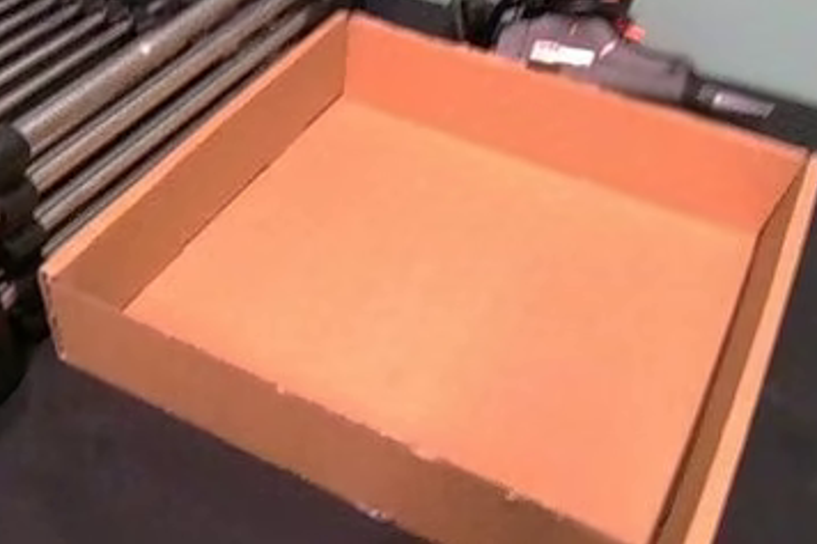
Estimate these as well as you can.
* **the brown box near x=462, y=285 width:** 203 millimeters
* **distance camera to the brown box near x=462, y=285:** 332 millimeters
